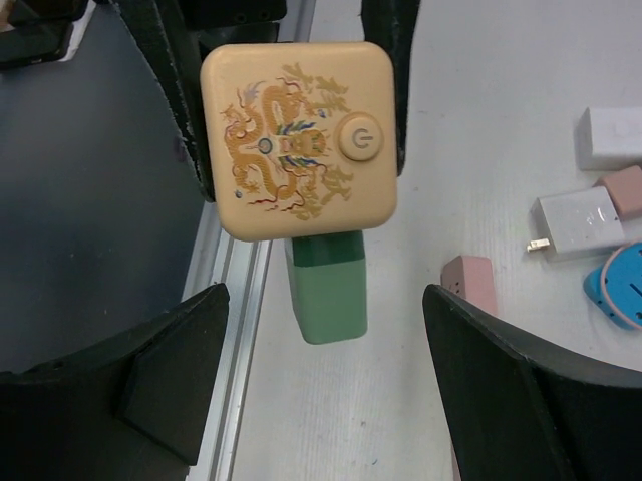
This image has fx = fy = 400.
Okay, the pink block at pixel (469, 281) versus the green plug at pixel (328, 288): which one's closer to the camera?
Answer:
The closer one is the green plug.
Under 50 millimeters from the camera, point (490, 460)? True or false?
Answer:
false
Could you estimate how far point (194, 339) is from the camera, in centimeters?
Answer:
Close to 11.2 centimeters.
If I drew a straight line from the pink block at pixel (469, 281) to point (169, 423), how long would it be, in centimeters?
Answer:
Close to 27.0 centimeters.
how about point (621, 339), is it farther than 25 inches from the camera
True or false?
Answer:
false
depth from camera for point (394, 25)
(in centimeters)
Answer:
Approximately 11.9 centimeters.
